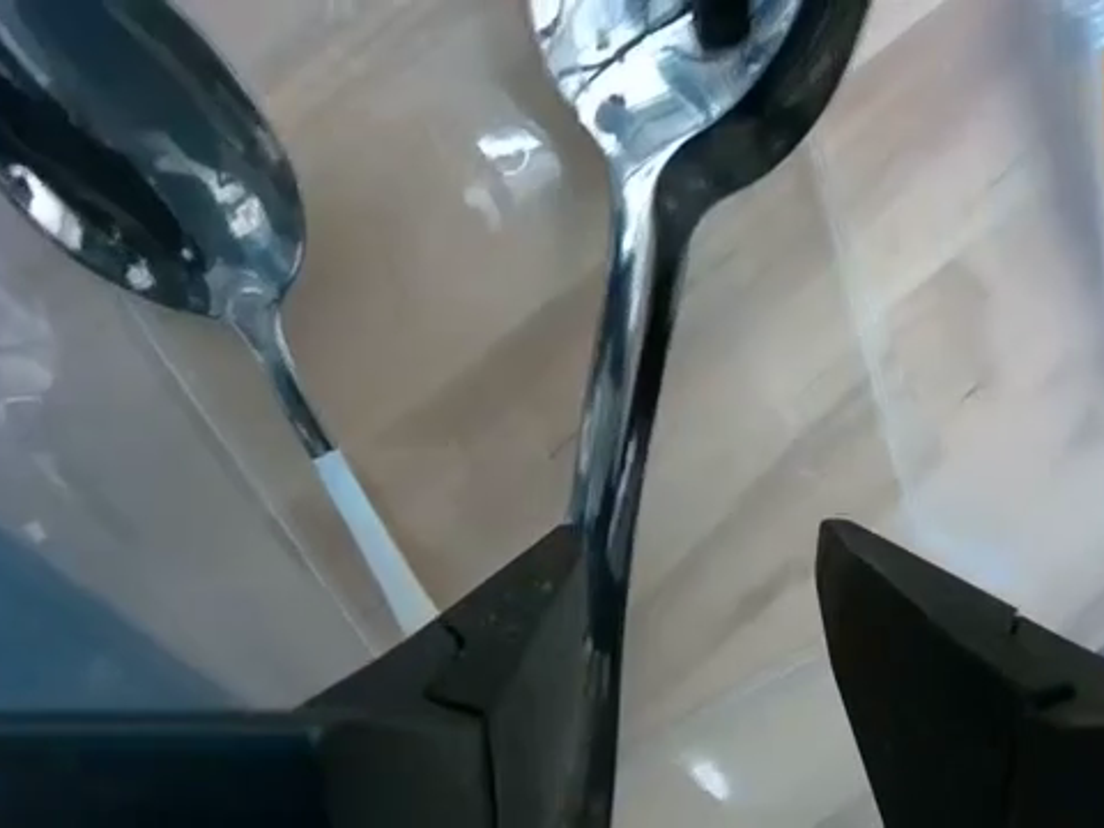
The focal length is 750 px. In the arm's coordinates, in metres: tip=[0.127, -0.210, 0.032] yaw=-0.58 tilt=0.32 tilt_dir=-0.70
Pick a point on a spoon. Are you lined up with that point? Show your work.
Spoon: at (645, 274)
Going straight down, the gripper lands at: (633, 454)
Offset right in the picture ≈ 0.001 m
Offset up in the picture ≈ 0.034 m
Picture right, in the arm's axes = (cos(yaw), sin(yaw)) = (cos(-0.58), sin(-0.58)) = (0.836, -0.548)
Picture up, in the arm's axes = (-sin(yaw), cos(yaw)) = (0.548, 0.836)
Move = offset right × picture right + offset up × picture up = 0.001 × (0.836, -0.548) + 0.034 × (0.548, 0.836) = (0.019, 0.028) m
Goal = tip + move = (0.127, -0.210) + (0.019, 0.028) = (0.146, -0.182) m
Distance to move = √(0.019² + 0.028²) = 0.034 m
Lined up (within 0.02 m)? 0.034 ≥ 0.02, so no
